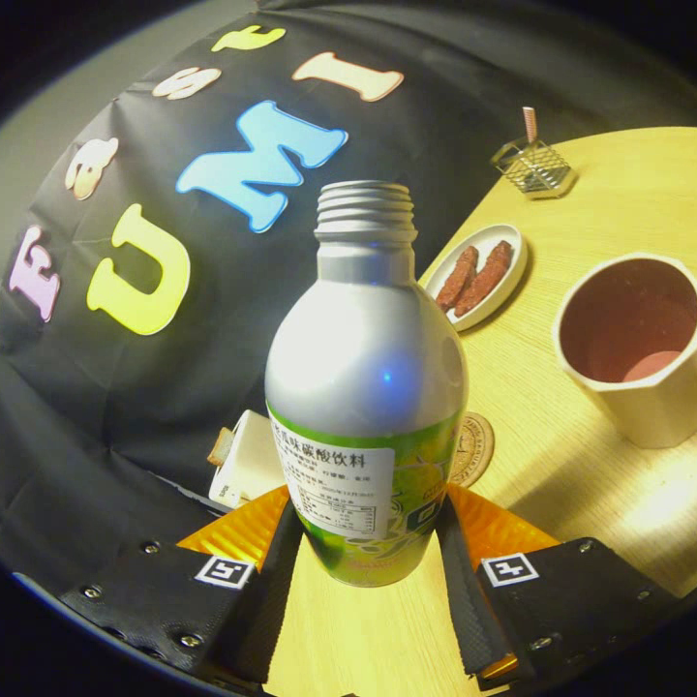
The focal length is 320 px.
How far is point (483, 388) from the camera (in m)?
0.32
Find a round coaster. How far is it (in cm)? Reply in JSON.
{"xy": [474, 448], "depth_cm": 27.7}
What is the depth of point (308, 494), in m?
0.10
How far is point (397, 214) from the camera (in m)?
0.08
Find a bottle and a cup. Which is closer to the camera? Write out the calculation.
Bottle: at (367, 376), depth: about 7.5 cm
Cup: at (634, 327), depth: about 15.1 cm
Comparison: 7.5 < 15.1
Closer to the camera: bottle
